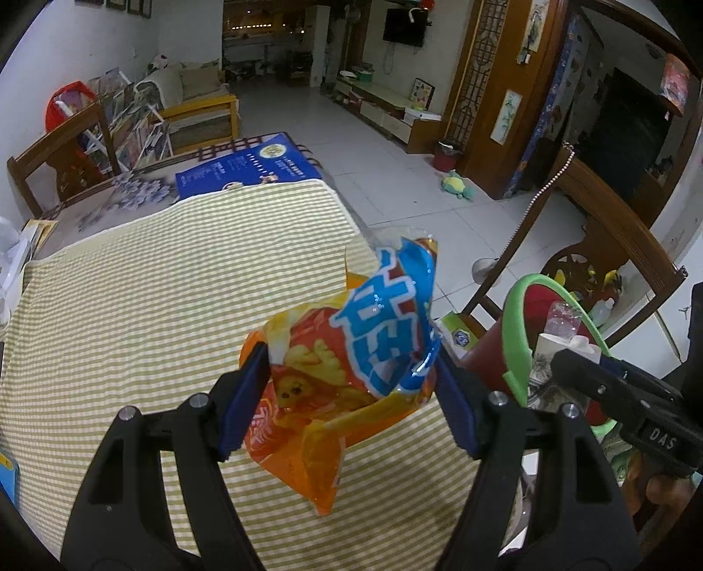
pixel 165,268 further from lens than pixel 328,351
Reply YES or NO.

YES

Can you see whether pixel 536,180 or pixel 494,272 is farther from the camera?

Pixel 536,180

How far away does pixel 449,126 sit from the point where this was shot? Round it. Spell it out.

Two hundred fifteen centimetres

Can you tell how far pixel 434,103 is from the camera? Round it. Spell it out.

Two hundred twenty-five centimetres

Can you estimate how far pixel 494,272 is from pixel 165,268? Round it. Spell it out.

Seventy centimetres

